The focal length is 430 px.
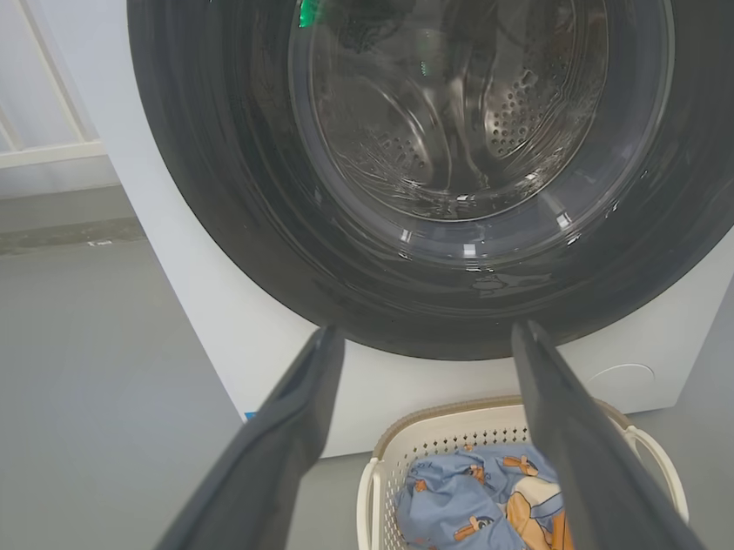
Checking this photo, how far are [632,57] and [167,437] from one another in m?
0.74

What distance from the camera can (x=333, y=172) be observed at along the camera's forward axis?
1.228ft

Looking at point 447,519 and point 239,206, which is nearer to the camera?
point 239,206

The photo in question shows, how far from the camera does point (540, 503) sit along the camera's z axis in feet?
1.38

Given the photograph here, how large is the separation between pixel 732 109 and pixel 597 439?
13.60 inches

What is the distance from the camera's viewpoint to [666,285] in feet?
1.18

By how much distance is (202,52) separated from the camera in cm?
29.1

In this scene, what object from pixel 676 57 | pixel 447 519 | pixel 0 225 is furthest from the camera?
pixel 0 225

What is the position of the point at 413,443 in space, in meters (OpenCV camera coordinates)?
(0.052, 0.191, 0.496)

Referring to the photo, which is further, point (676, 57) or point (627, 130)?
point (627, 130)

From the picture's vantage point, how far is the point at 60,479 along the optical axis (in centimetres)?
65.5

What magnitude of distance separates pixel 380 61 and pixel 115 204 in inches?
40.02

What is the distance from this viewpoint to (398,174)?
0.41m

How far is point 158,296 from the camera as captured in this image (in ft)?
3.17

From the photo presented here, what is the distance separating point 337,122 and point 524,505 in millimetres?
410

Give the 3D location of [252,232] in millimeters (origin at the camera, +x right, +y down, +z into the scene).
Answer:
(-87, -33, 354)

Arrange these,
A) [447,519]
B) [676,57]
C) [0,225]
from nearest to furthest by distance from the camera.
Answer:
1. [676,57]
2. [447,519]
3. [0,225]

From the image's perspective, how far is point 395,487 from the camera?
0.48 metres

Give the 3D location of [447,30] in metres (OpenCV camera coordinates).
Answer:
(0.063, -0.195, 0.329)

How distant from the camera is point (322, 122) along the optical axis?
0.35 meters

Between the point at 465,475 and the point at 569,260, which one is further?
the point at 465,475

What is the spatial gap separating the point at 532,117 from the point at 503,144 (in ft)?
0.12

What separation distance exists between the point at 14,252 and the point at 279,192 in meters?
1.17
